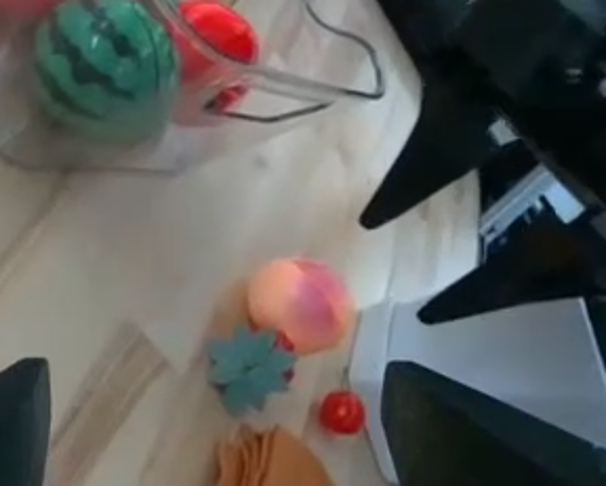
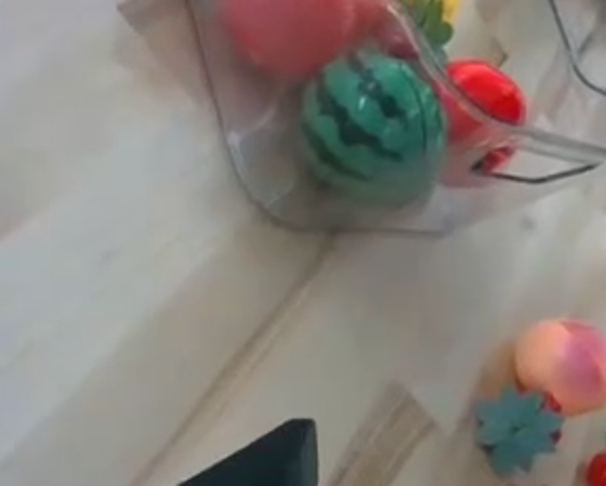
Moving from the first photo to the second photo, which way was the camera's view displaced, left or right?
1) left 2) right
1

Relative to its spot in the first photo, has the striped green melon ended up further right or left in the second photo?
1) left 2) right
2

